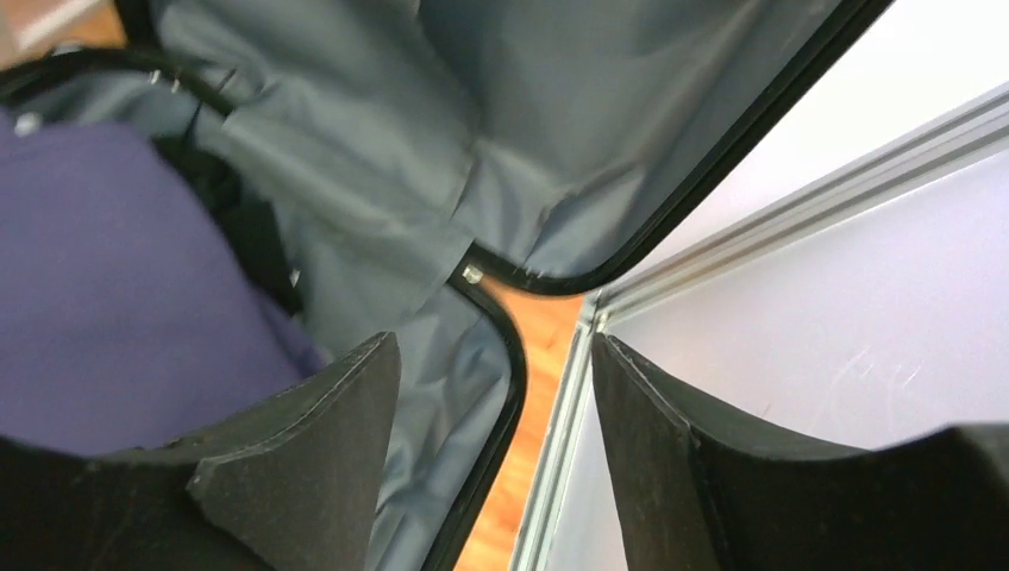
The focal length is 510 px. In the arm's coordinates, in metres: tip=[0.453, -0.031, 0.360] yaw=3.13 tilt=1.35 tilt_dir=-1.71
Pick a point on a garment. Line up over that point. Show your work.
Garment: pixel (149, 345)
Going straight down, the gripper lands at: (330, 434)
Gap right in the picture ≈ -0.103 m
Gap up in the picture ≈ 0.039 m
Picture right, in the arm's axes = (cos(yaw), sin(yaw)) = (cos(3.13), sin(3.13)) = (-1.000, 0.012)
Picture up, in the arm's axes = (-sin(yaw), cos(yaw)) = (-0.012, -1.000)
Move = gap right × picture right + gap up × picture up = -0.103 × (-1.000, 0.012) + 0.039 × (-0.012, -1.000) = (0.103, -0.040) m
Target = tip + move = (0.453, -0.031) + (0.103, -0.040) = (0.556, -0.071) m
Length of the move = √(0.103² + (-0.040)²) = 0.110 m
Lined up already (within 0.02 m)? 0.110 ≥ 0.02, so no
